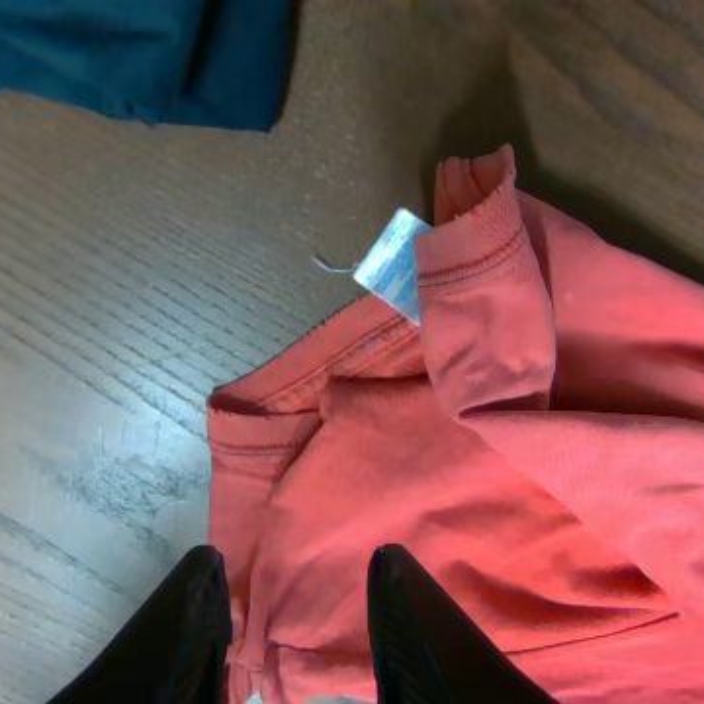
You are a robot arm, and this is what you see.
Is the red fabric at column 634, row 466 most distant from the left or right edge of the photo? Return JSON.
Answer: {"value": "left"}
After a pan to centre the red fabric at column 634, row 466 that stops halfway, on which side of centre does the red fabric at column 634, row 466 remain, left or right? Return JSON.
Answer: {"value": "right"}
